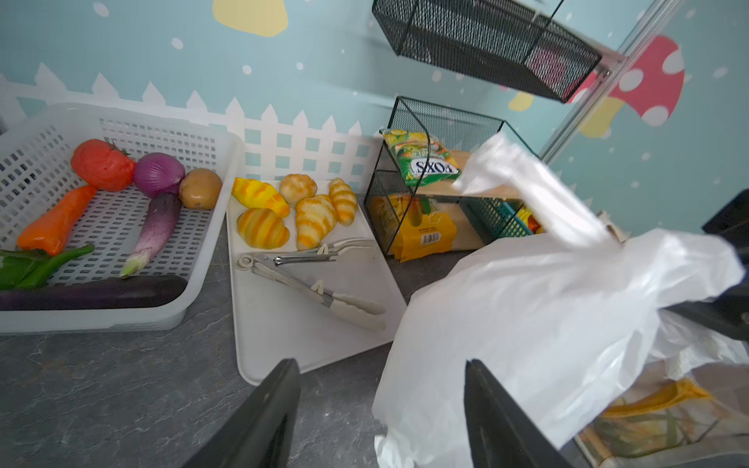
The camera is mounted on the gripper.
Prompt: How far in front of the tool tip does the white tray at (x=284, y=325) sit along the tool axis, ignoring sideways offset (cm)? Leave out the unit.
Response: 22.6

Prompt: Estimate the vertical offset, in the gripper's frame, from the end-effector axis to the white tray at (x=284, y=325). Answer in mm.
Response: down: 210

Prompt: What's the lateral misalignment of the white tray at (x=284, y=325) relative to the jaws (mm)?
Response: left: 136

